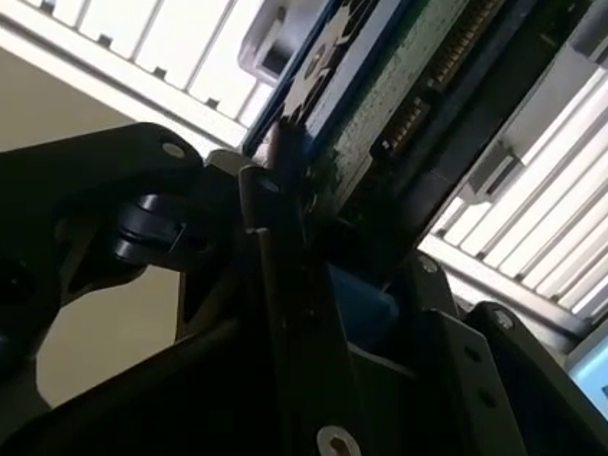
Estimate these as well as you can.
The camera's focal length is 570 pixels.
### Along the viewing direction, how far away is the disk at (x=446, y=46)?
I'd say 0.109 metres.

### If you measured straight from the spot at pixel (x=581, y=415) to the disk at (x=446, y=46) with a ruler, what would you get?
My estimate is 0.071 metres.

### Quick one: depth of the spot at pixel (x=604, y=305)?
0.474 metres, roughly.

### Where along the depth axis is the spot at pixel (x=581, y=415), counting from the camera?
That's 0.098 metres.

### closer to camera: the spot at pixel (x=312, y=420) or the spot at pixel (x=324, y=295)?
The closer one is the spot at pixel (x=312, y=420).

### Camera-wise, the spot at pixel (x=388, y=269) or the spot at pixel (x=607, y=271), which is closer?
That's the spot at pixel (x=388, y=269).

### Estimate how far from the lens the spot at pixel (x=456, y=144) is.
Its depth is about 0.113 metres.

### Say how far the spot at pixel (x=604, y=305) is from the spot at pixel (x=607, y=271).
Looks like 0.035 metres.

